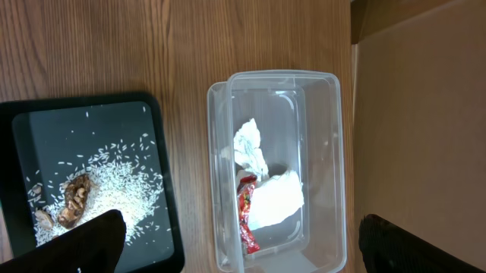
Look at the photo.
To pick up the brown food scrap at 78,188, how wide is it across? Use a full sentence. The real width of the brown food scrap at 78,188 is roughly 2.9cm.
